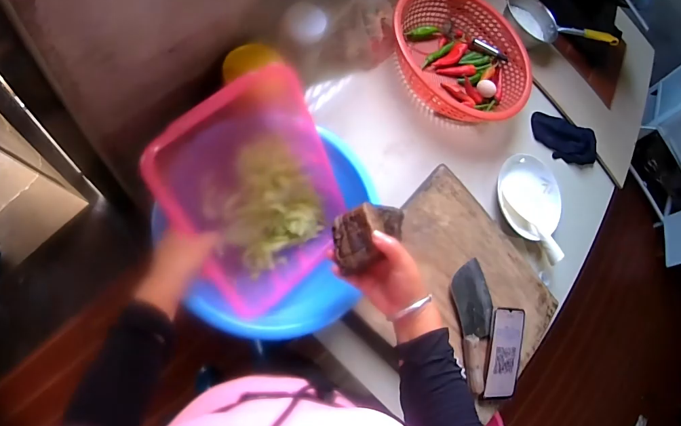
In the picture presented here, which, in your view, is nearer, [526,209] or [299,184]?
[299,184]

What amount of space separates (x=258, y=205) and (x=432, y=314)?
0.941 ft

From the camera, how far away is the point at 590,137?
0.921 m

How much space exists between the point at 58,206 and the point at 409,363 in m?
1.298

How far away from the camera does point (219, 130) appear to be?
53.0cm

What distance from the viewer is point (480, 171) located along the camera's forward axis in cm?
84.1

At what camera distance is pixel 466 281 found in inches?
27.68

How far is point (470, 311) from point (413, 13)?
0.626 m

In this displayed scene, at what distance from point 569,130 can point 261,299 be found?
2.690 ft

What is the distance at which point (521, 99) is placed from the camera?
797 mm

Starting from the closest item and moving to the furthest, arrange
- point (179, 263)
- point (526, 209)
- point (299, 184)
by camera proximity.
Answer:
point (179, 263)
point (299, 184)
point (526, 209)

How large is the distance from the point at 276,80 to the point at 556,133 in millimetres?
732

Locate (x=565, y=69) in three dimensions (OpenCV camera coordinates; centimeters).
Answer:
(63.4, -35.5, 96.8)

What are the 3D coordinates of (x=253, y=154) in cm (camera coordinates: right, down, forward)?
(-11.8, -8.0, 55.5)

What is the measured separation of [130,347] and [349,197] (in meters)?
0.382

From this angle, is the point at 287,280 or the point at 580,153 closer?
the point at 287,280

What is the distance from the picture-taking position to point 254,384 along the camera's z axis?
46.7 cm

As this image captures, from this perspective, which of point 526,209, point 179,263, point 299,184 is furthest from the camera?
point 526,209

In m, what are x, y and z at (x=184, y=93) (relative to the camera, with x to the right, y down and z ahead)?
(-0.233, -0.180, 0.580)

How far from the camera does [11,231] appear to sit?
114.7 centimetres

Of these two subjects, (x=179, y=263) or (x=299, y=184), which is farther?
(x=299, y=184)

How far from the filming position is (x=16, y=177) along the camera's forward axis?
4.419ft

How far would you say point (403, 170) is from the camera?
2.519 feet
